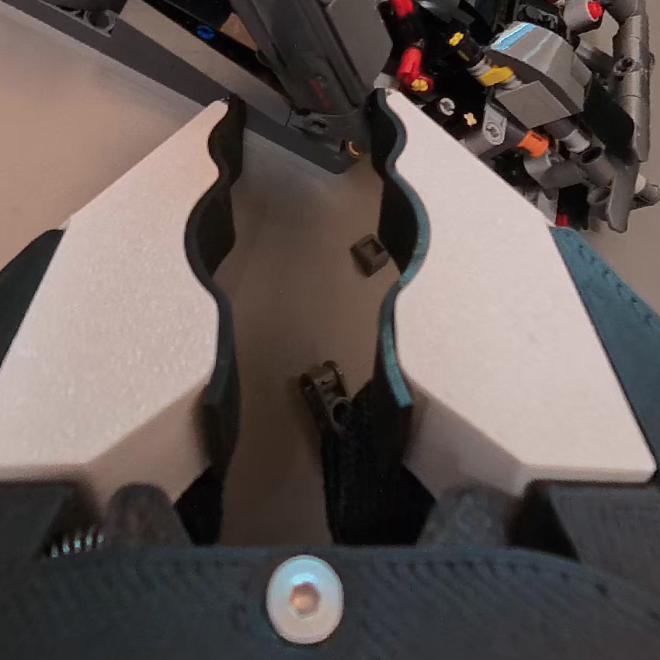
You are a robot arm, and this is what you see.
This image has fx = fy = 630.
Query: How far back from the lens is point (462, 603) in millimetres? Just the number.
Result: 57
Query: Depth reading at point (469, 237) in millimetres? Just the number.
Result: 92
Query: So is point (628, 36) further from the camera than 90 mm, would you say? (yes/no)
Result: yes
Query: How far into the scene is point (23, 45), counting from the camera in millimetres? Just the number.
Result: 132
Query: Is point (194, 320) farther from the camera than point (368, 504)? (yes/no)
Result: no
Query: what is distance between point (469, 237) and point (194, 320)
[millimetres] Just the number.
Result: 41
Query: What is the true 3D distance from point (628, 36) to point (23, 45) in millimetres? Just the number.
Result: 181
